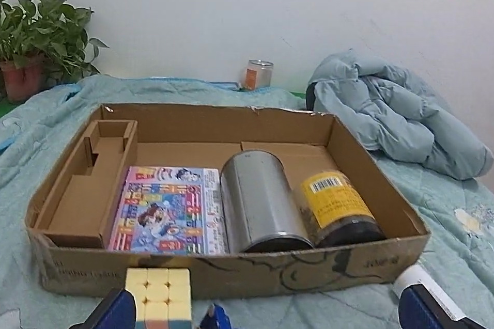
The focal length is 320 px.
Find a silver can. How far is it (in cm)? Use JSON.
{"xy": [261, 203], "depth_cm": 36.3}
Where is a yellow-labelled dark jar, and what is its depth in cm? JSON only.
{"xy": [338, 203], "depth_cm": 37.5}
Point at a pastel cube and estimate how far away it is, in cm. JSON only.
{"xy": [163, 312], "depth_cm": 25.6}
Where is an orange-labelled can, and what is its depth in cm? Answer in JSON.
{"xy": [258, 74], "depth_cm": 105.4}
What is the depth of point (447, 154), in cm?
69.8
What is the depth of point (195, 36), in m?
1.011
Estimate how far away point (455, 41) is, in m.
1.168
